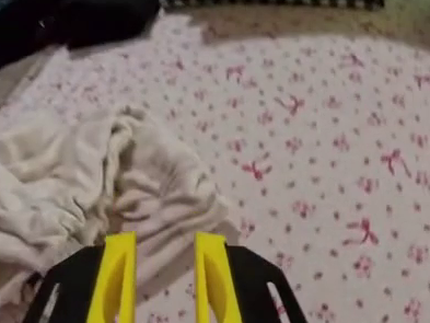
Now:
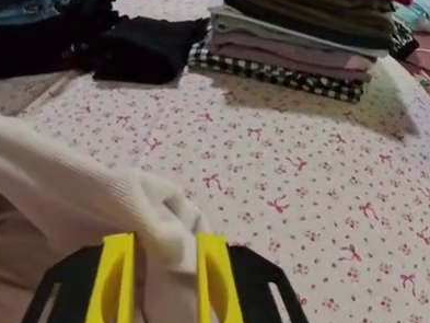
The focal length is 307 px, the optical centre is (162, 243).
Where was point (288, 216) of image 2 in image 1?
[270, 183]
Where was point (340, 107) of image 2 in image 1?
[356, 18]
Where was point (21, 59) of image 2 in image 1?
[1, 49]
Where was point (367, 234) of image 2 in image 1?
[391, 200]
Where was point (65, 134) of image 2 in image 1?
[36, 120]
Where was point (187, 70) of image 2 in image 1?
[162, 13]
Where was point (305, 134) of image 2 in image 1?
[305, 61]
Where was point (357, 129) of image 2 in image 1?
[380, 44]
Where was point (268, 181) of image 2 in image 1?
[247, 136]
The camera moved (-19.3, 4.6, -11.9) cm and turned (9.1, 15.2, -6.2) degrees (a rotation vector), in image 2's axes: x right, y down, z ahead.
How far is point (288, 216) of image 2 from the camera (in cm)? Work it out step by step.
In image 1: (270, 183)
Lens distortion: too large to triangulate
Depth by eye ≈ 54.0 cm
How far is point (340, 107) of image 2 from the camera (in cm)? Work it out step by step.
In image 1: (356, 18)
Lens distortion: too large to triangulate
Depth by eye ≈ 68.3 cm
